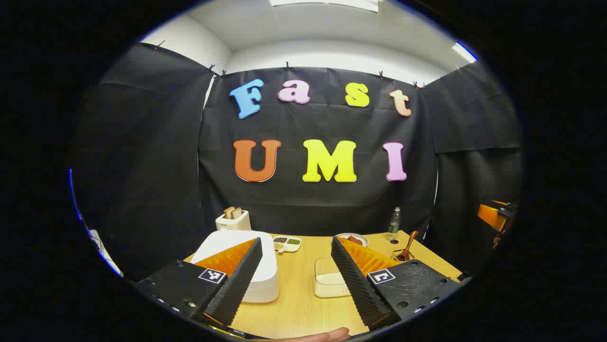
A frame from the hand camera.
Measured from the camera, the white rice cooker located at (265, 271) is 10.5 inches away.
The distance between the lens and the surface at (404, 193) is 36.9 inches.
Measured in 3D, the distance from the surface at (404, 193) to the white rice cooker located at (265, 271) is 42.2 inches.
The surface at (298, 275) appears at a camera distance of 17.8 inches.
